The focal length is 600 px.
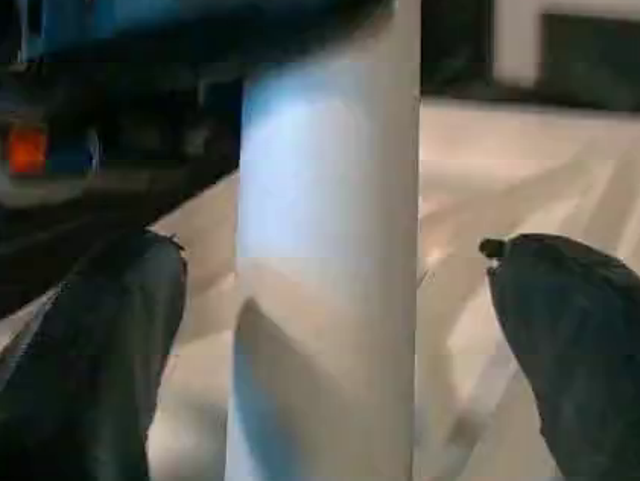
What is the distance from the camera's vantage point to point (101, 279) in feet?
0.252

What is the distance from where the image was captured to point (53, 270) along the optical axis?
1.620 feet

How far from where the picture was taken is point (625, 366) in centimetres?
7.3

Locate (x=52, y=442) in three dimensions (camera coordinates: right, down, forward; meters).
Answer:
(-0.026, 0.019, 0.057)

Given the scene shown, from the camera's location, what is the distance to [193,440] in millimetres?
311

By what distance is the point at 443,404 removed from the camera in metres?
0.324

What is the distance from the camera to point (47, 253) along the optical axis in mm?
519

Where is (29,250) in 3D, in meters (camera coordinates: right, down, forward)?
(-0.259, 0.009, 0.524)

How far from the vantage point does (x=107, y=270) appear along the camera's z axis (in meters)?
0.079

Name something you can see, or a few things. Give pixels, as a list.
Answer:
- leg (323, 300)

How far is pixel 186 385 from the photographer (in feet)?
1.134
